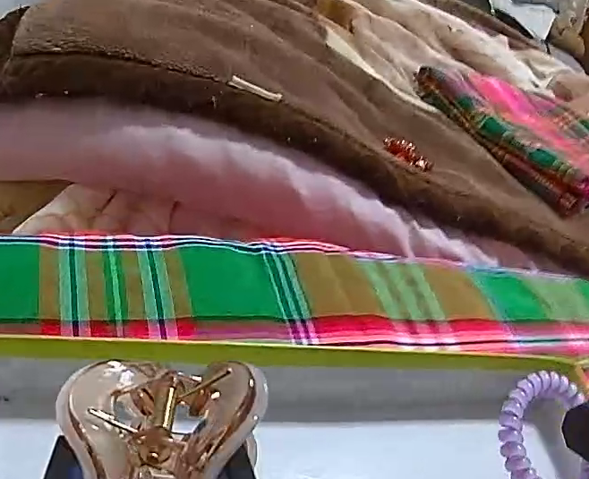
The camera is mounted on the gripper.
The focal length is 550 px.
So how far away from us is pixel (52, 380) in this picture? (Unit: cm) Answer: I'd estimate 17.1 cm.
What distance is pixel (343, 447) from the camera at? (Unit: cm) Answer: About 20.8 cm.
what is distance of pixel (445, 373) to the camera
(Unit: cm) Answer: That's 23.1 cm.
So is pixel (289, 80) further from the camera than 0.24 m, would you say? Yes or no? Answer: yes
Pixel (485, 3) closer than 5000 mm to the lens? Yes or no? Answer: yes
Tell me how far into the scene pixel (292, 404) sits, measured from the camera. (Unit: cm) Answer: 21.1 cm.
